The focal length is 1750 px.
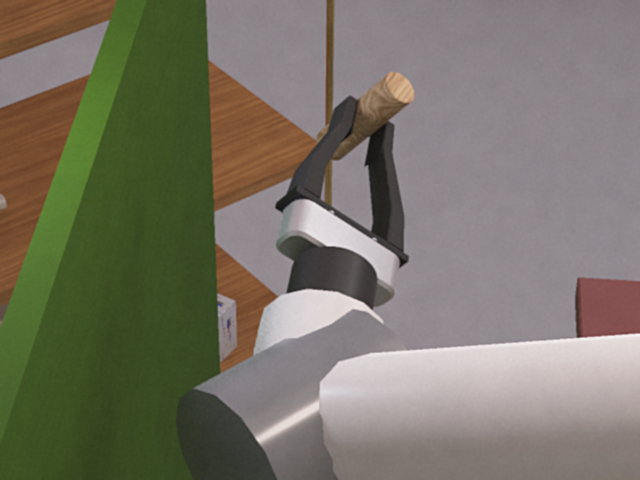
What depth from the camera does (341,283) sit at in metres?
1.032

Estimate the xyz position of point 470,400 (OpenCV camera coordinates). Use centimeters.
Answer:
(7.7, 8.2, 89.5)

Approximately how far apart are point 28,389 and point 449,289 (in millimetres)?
1862

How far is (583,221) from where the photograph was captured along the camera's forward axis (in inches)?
112.92

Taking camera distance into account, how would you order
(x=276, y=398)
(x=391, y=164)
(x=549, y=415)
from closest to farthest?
(x=549, y=415), (x=276, y=398), (x=391, y=164)

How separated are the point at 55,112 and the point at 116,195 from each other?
3.182ft

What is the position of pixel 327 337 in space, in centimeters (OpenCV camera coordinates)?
(0.4, 5.5, 98.0)

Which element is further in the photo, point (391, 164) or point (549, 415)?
point (391, 164)

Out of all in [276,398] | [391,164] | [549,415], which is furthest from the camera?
[391,164]

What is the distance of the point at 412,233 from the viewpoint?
284.0 centimetres

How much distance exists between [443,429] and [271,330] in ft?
0.477

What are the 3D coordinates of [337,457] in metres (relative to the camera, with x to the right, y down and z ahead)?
(0.009, 0.117, 0.941)

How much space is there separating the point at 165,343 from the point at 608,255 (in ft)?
5.098

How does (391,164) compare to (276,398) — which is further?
(391,164)

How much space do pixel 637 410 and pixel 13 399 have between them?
307mm

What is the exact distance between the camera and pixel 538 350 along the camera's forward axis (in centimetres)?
89.6

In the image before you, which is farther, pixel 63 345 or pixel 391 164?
pixel 391 164

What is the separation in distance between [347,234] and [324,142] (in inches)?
2.74

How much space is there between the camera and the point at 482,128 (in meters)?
3.080

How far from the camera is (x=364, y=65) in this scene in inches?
127.62

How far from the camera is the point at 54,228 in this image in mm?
981

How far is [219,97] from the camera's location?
208.6 cm

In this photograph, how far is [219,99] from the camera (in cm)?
208.2
